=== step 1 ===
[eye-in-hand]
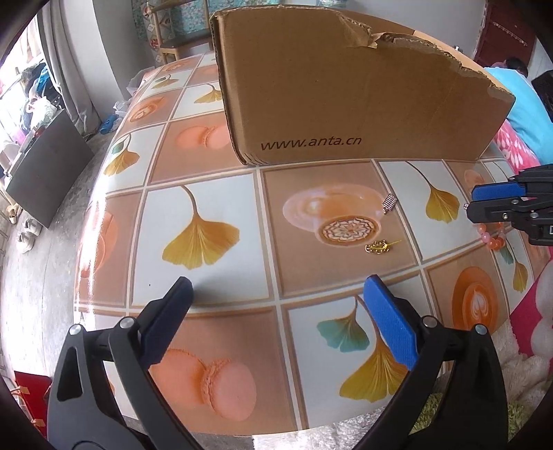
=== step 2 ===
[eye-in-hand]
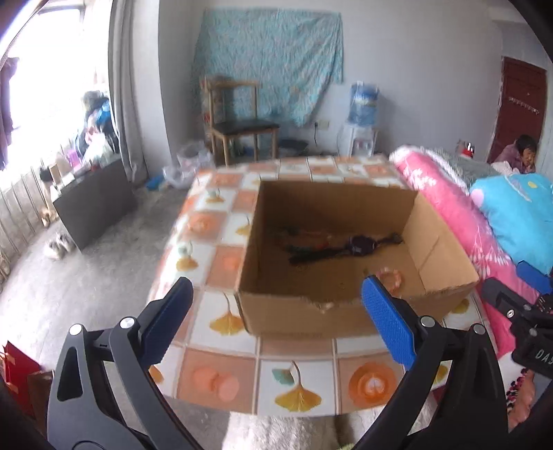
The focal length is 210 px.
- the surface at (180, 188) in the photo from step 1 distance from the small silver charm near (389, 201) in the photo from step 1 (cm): 15.8
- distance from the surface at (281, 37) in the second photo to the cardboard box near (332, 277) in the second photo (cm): 192.5
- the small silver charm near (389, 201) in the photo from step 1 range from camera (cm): 14.3
